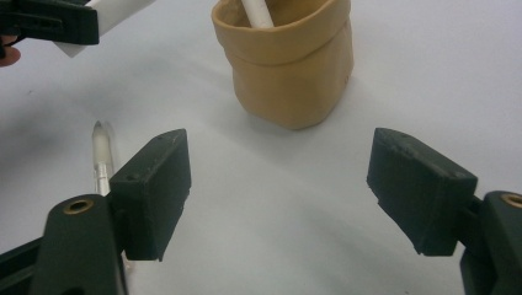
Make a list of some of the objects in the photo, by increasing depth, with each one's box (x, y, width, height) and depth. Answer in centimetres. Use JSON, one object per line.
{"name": "tan cup", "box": [212, 0, 141, 129], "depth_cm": 14.0}
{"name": "silver pen", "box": [92, 122, 21, 73], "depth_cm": 19.9}

